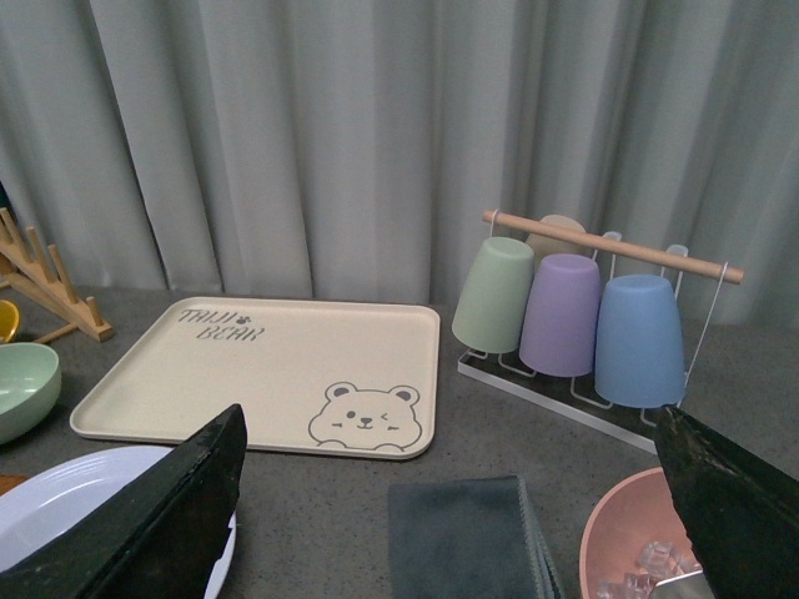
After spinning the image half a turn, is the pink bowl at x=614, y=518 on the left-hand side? Yes.
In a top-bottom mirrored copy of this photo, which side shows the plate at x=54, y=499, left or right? Left.
